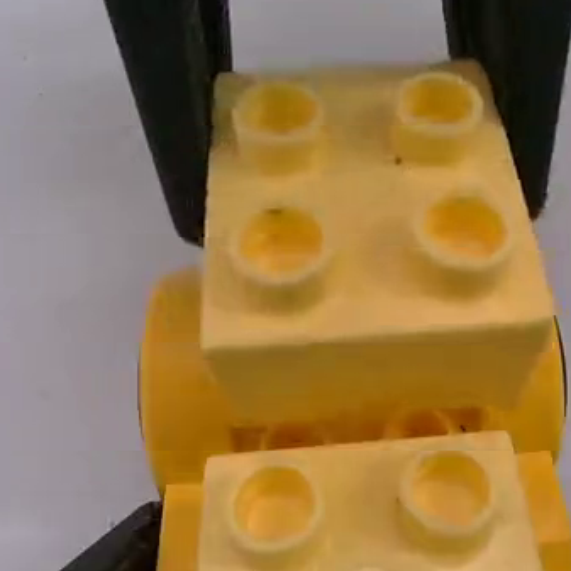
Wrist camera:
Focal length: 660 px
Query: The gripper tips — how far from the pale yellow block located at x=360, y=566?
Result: 1.4 inches, roughly.
